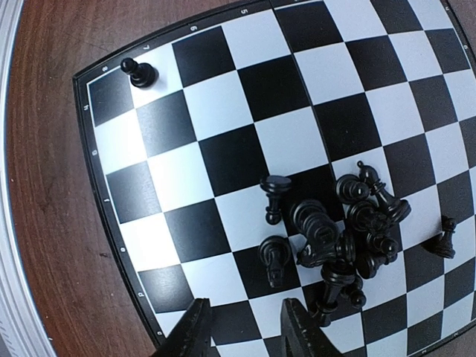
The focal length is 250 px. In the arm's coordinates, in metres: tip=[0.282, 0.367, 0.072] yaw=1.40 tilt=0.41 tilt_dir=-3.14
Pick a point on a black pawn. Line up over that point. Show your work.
Black pawn: at (143, 74)
Going straight down, the gripper lands at: (251, 273)
Error right in the picture: about -0.058 m
Error up in the picture: about 0.113 m
Picture right, in the arm's axes = (cos(yaw), sin(yaw)) = (cos(1.40), sin(1.40)) = (0.170, 0.985)
Picture up, in the arm's axes = (-sin(yaw), cos(yaw)) = (-0.985, 0.170)
Move = error right * picture right + error up * picture up = -0.058 * (0.170, 0.985) + 0.113 * (-0.985, 0.170) = (-0.121, -0.038) m
Goal = tip + move = (0.282, 0.367) + (-0.121, -0.038) = (0.161, 0.329) m
Length of the move = sqrt((-0.121)^2 + (-0.038)^2) = 0.127 m
Lined up before moving (within 0.02 m)? 0.127 >= 0.02, so no
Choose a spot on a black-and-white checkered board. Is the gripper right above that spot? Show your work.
Black-and-white checkered board: at (300, 91)
Going straight down, the gripper lands at: (251, 273)
Error right in the picture: about 0.029 m
Error up in the picture: about 0.099 m
Picture right, in the arm's axes = (cos(yaw), sin(yaw)) = (cos(1.40), sin(1.40)) = (0.170, 0.985)
Picture up, in the arm's axes = (-sin(yaw), cos(yaw)) = (-0.985, 0.170)
Move = error right * picture right + error up * picture up = 0.029 * (0.170, 0.985) + 0.099 * (-0.985, 0.170) = (-0.093, 0.045) m
Goal = tip + move = (0.282, 0.367) + (-0.093, 0.045) = (0.189, 0.412) m
Length of the move = sqrt((-0.093)^2 + 0.045^2) = 0.103 m
Lined up (within 0.02 m)? 0.103 >= 0.02, so no
